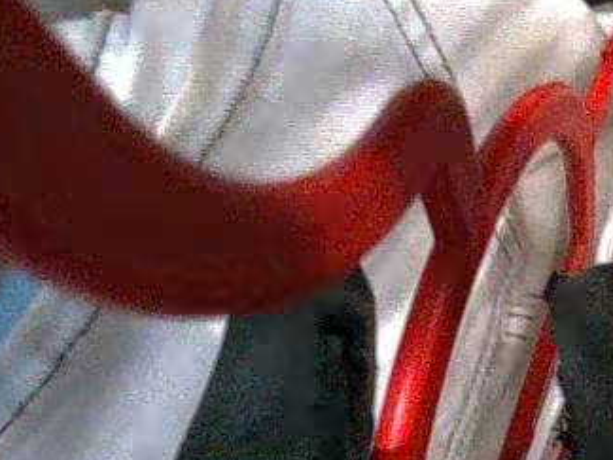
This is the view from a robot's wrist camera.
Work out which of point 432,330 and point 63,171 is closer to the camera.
Point 63,171
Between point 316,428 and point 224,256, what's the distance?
0.016 m
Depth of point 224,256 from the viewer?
0.064 m
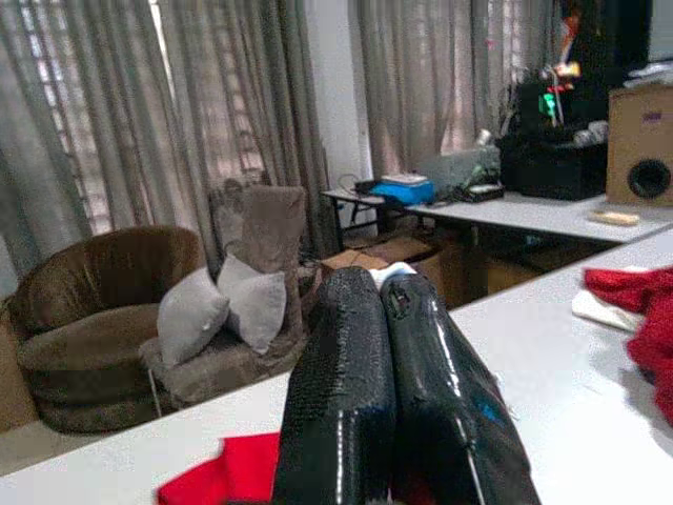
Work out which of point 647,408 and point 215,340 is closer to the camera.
Point 647,408
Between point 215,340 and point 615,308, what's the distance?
1.002 m
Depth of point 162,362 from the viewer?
1.152 m
